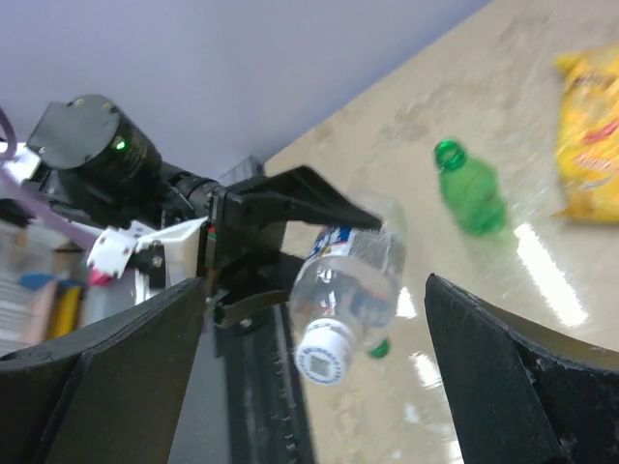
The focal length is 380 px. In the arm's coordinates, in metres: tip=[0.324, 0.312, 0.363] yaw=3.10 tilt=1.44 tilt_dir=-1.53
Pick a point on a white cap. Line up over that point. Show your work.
White cap: pixel (323, 355)
Going straight down, the gripper lands at: (496, 396)
Error right in the image: about -0.032 m
Error up in the image: about -0.012 m, after correcting for the viewing angle (in raw pixels, the point is above the landing spot)
Image right, in the arm's axes = (cos(yaw), sin(yaw)) = (cos(3.10), sin(3.10)) = (-0.999, 0.042)
Image up, in the arm's axes = (-sin(yaw), cos(yaw)) = (-0.042, -0.999)
Move = error right * image right + error up * image up = -0.032 * (-0.999, 0.042) + (-0.012) * (-0.042, -0.999) = (0.032, 0.011) m
Target = tip + move = (0.324, 0.312) + (0.032, 0.011) = (0.356, 0.323) m
Length of the move = sqrt(0.032^2 + 0.011^2) = 0.034 m
Lined up to begin with (within 0.02 m)? 0.034 >= 0.02, so no
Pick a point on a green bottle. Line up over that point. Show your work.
Green bottle: pixel (469, 183)
Going straight down, the gripper lands at: (496, 396)
Error right in the image: about 0.040 m, after correcting for the viewing angle (in raw pixels, the point is left of the landing spot)
Error up in the image: about 0.187 m
Image right, in the arm's axes = (cos(yaw), sin(yaw)) = (cos(3.10), sin(3.10)) = (-0.999, 0.042)
Image up, in the arm's axes = (-sin(yaw), cos(yaw)) = (-0.042, -0.999)
Move = error right * image right + error up * image up = 0.040 * (-0.999, 0.042) + 0.187 * (-0.042, -0.999) = (-0.048, -0.185) m
Target = tip + move = (0.324, 0.312) + (-0.048, -0.185) = (0.276, 0.127) m
Length of the move = sqrt((-0.048)^2 + (-0.185)^2) = 0.191 m
Lined up to begin with (within 0.02 m)? 0.191 >= 0.02, so no
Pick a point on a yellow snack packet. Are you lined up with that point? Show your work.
Yellow snack packet: pixel (587, 144)
Going straight down, the gripper lands at: (496, 396)
Error right in the image: about 0.164 m
Error up in the image: about 0.251 m
Image right, in the arm's axes = (cos(yaw), sin(yaw)) = (cos(3.10), sin(3.10)) = (-0.999, 0.042)
Image up, in the arm's axes = (-sin(yaw), cos(yaw)) = (-0.042, -0.999)
Move = error right * image right + error up * image up = 0.164 * (-0.999, 0.042) + 0.251 * (-0.042, -0.999) = (-0.174, -0.244) m
Target = tip + move = (0.324, 0.312) + (-0.174, -0.244) = (0.150, 0.068) m
Length of the move = sqrt((-0.174)^2 + (-0.244)^2) = 0.300 m
Lined up (within 0.02 m)? 0.300 >= 0.02, so no
